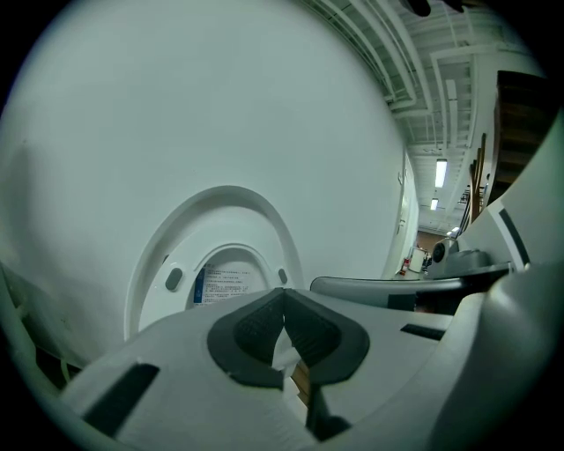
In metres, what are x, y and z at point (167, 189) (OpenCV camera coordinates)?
(-0.202, -0.059, 0.189)

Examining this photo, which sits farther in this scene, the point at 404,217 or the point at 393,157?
the point at 404,217

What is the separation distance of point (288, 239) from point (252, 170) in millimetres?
198

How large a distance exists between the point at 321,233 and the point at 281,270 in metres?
0.22

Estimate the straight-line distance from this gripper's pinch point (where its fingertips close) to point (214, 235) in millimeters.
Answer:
198

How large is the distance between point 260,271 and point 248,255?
51mm

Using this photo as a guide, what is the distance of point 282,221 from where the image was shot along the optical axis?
34.3 cm

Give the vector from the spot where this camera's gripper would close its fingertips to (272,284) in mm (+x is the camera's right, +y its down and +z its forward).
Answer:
(-32, 106, 215)

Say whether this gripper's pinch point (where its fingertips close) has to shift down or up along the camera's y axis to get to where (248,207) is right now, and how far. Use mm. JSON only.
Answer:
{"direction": "up", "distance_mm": 89}

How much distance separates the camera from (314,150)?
405mm

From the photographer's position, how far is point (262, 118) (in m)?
0.28

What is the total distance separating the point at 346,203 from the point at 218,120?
55.8 cm

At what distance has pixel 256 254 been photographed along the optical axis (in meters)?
0.30

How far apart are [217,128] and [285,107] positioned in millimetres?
224

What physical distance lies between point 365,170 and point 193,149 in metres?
0.78

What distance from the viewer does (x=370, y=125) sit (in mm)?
667

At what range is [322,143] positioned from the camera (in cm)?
42.2

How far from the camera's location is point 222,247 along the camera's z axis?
25.6cm

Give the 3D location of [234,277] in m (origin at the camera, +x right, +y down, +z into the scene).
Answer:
(-0.103, 0.118, 0.270)

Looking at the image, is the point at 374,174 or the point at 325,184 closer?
the point at 325,184

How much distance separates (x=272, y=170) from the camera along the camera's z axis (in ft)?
1.06

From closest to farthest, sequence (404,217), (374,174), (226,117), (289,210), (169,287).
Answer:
(169,287)
(226,117)
(289,210)
(374,174)
(404,217)

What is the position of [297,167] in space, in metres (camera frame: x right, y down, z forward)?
(0.045, -0.164, 0.375)

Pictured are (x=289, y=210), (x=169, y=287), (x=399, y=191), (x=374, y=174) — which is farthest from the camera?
(x=399, y=191)

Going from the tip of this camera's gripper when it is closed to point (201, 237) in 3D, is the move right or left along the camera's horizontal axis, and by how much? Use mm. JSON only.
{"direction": "left", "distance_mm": 161}

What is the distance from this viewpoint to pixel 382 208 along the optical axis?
0.90 meters

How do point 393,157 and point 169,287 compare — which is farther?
point 393,157
